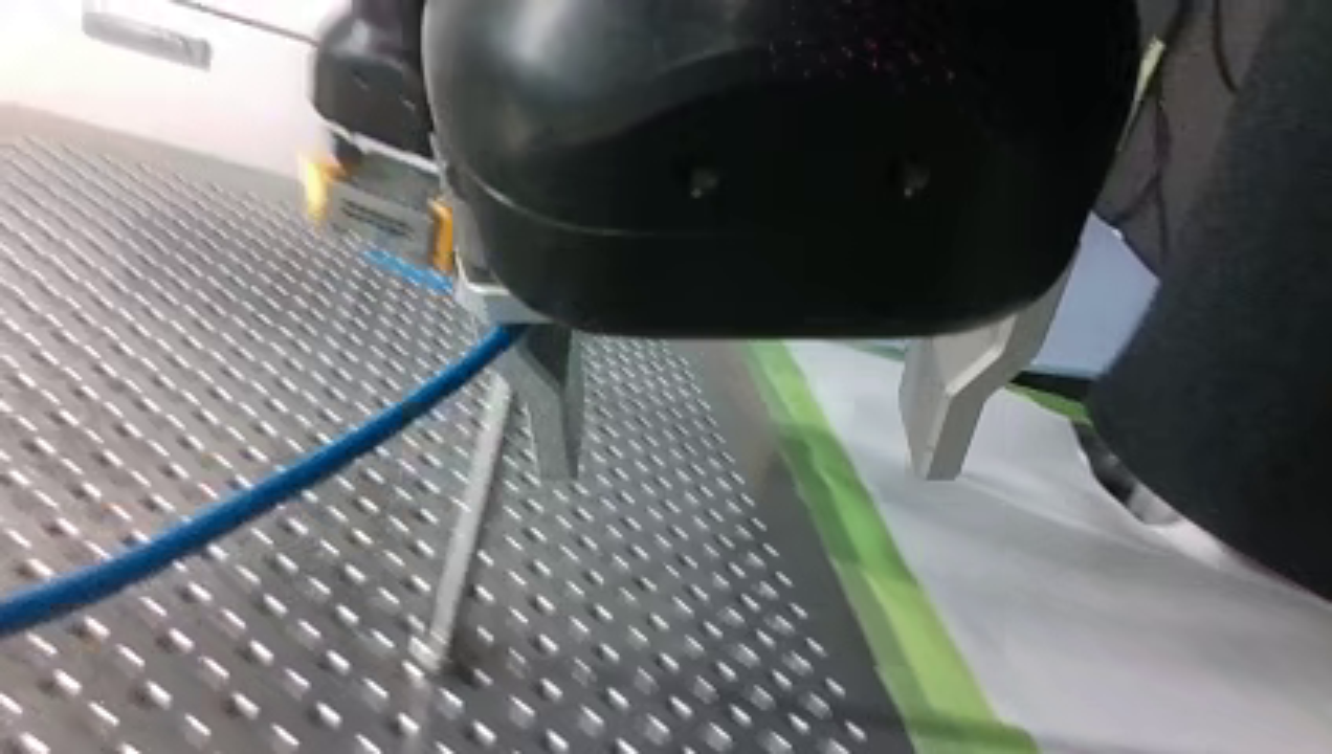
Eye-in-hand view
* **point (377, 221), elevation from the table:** 7.2 cm.
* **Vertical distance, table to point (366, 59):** 13.6 cm.
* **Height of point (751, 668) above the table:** 0.0 cm.
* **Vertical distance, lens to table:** 18.9 cm.
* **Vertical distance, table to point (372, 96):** 12.3 cm.
